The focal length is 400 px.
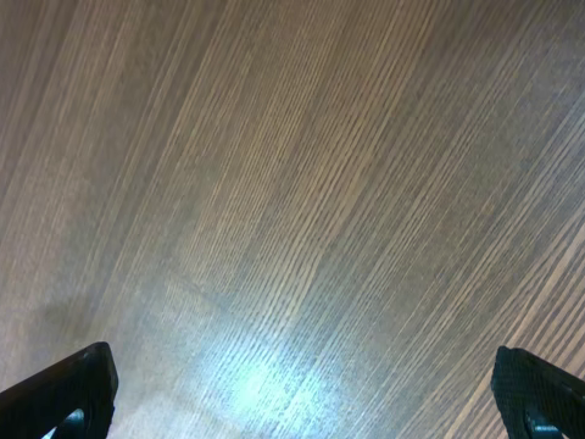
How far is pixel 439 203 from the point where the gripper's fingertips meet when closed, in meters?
0.164

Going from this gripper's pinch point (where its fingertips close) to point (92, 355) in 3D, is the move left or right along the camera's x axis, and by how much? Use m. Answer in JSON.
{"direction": "left", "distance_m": 0.048}

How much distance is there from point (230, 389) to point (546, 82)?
28.3 centimetres

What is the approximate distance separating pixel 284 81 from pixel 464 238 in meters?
0.148

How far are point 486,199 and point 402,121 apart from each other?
0.067 m

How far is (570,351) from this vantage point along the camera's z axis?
0.214m

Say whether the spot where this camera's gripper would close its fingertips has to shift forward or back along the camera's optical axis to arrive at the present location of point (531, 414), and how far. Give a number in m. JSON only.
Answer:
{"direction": "back", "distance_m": 0.017}

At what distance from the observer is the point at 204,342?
29.5 cm

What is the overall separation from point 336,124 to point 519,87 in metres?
0.105

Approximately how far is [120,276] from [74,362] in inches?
9.84

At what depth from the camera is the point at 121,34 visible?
0.291 metres

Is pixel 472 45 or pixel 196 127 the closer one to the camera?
pixel 472 45

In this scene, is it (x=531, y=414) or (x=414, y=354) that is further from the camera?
(x=414, y=354)

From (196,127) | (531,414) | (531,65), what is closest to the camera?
(531,414)

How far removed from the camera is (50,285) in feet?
1.115

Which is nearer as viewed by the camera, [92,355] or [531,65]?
[92,355]

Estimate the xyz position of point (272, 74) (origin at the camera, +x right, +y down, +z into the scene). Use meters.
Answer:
(-0.013, -0.093, 0.255)

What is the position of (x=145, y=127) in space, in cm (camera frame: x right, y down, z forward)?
(-10.6, -6.7, 29.2)

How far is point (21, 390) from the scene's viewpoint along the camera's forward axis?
7.0 centimetres

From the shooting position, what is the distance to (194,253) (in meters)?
0.289

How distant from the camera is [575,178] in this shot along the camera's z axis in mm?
205

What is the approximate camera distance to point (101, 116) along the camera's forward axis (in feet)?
0.997

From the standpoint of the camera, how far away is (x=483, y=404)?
23.3 cm

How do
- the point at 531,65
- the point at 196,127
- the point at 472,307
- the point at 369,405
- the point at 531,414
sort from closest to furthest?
the point at 531,414 → the point at 531,65 → the point at 472,307 → the point at 369,405 → the point at 196,127

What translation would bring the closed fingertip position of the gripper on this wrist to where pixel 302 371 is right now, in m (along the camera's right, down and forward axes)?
(0.002, 0.069, 0.176)

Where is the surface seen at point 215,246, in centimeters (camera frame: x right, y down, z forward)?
(-5.4, 1.9, 28.3)

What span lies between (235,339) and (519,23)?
0.868 feet
